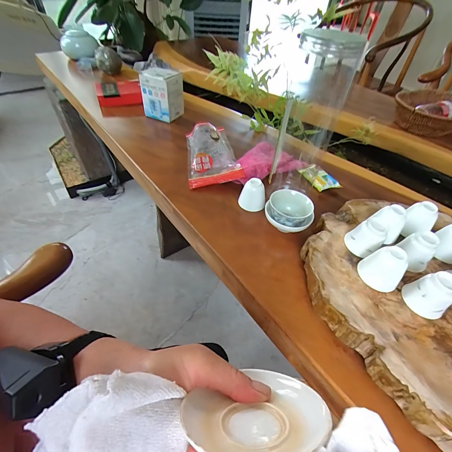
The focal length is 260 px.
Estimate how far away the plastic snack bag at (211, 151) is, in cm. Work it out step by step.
Edge pixels: (208, 122), (208, 185)
Actual size ≈ 14.5 cm
Size in pixels = 185 - 122 = 63 px
Depth = focal length × actual size / size in pixels = 260 × 14.5 / 63 = 59.8 cm
